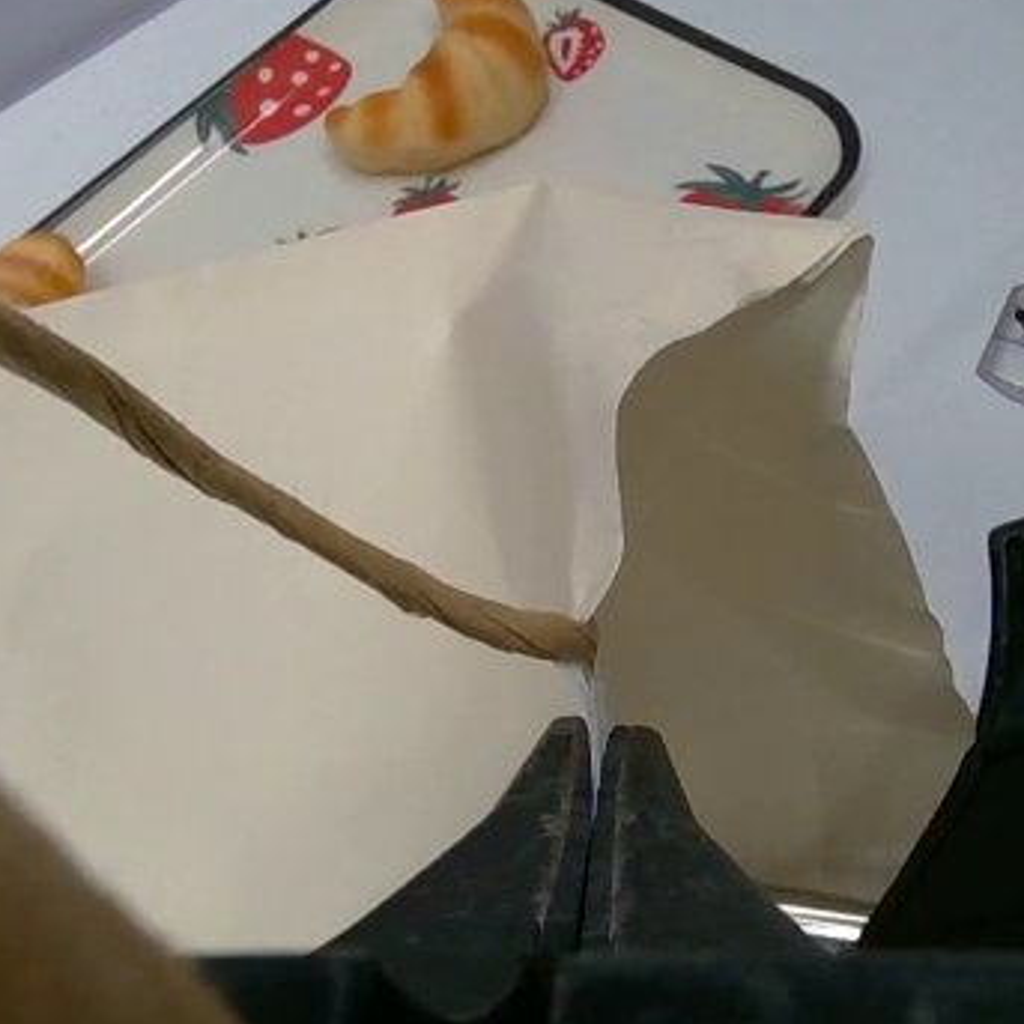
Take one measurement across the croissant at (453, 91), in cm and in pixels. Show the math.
Actual size ≈ 9.9 cm
Endpoints: (385, 171), (527, 6)
Size in the image = sqrt((527 - 385)^2 + (171 - 6)^2) = 218 px
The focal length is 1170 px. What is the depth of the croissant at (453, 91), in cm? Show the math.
Distance = focal length * actual size / size in the image = 1170 * 9.9 / 218 = 53.1 cm
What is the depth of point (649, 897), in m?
0.090
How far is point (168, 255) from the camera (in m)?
0.494
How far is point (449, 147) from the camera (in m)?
0.500
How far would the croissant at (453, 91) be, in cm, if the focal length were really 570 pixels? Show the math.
Distance = focal length * actual size / size in the image = 570 * 9.9 / 218 = 25.9 cm
